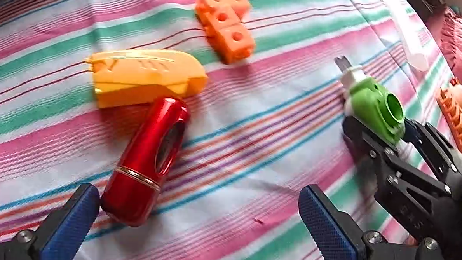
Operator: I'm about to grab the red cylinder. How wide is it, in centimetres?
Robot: 2.5
